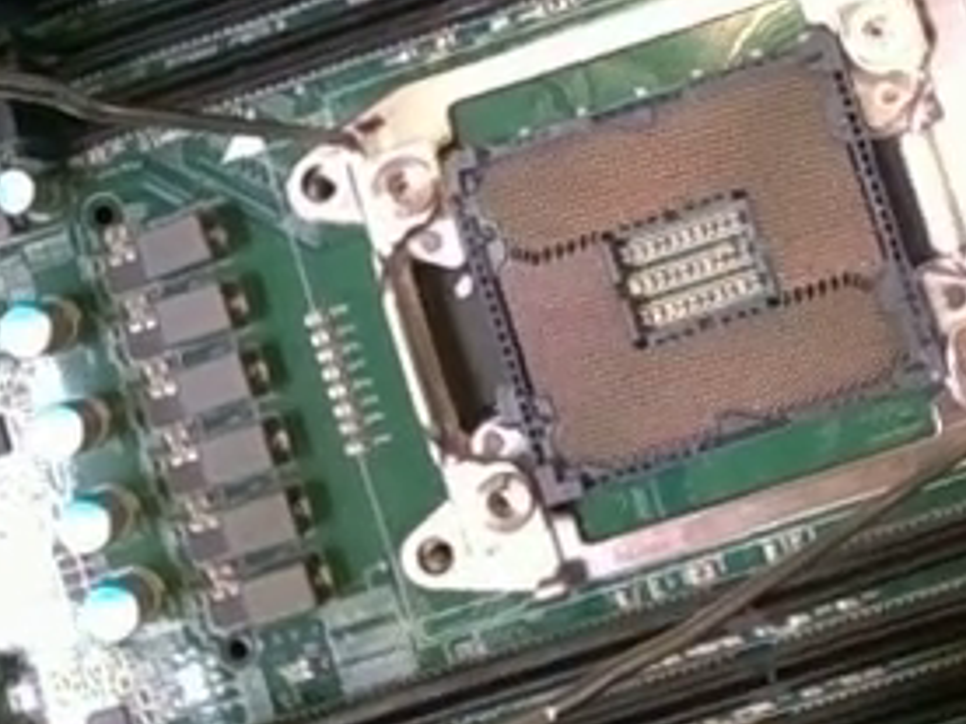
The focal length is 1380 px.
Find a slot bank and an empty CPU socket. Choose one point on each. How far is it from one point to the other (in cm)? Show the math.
Slot bank: pixel (743, 676), depth: about 19.2 cm
Empty CPU socket: pixel (670, 292), depth: about 19.7 cm
Offset in the image plane: about 5.5 cm
Depth offset = 19.7 - 19.2 = 0.5 cm
Total distance = sqrt(offset in the image plane^2 + depth offset^2) = sqrt(5.5^2 + 0.5^2) = 5.5 cm
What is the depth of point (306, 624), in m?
0.20
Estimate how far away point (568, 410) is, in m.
0.20
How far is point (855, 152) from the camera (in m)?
0.19
